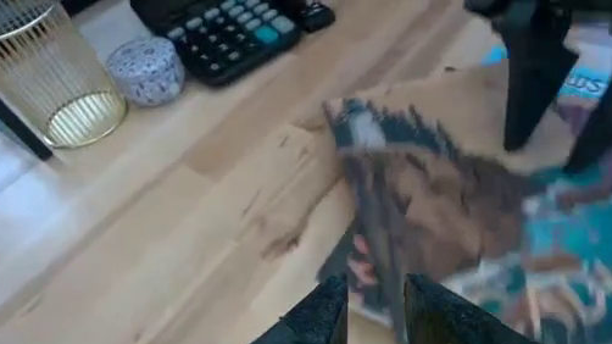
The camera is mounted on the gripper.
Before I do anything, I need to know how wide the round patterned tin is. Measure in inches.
about 2.3 in

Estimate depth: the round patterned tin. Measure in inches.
about 13.3 in

